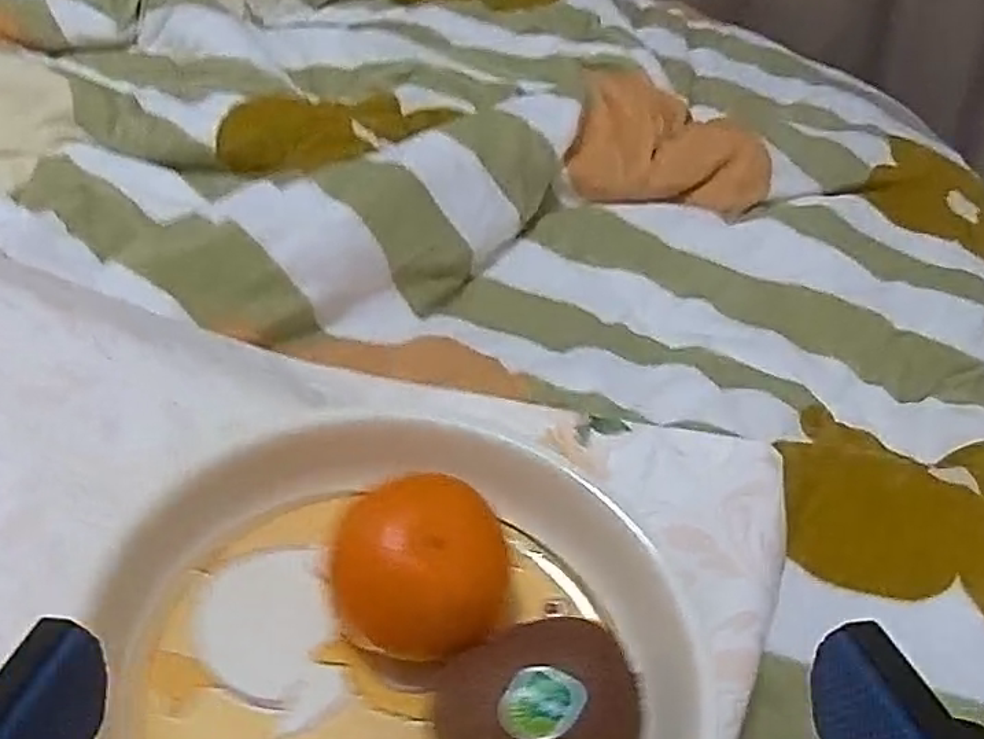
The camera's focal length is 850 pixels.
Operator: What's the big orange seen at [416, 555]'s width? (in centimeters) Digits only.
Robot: 5.4
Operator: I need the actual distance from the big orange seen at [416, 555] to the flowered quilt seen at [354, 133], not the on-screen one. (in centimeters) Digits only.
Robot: 56.2
